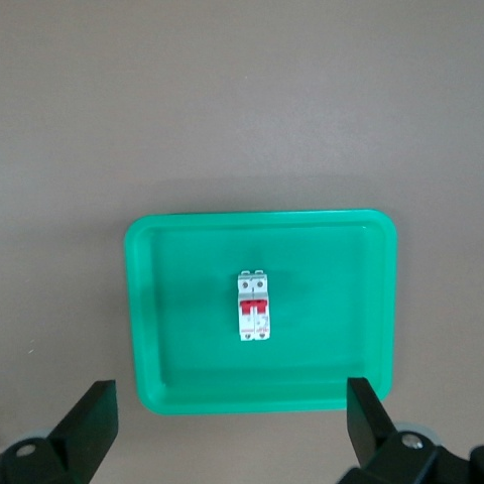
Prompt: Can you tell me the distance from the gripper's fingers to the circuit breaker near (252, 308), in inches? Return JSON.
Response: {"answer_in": 11.2}

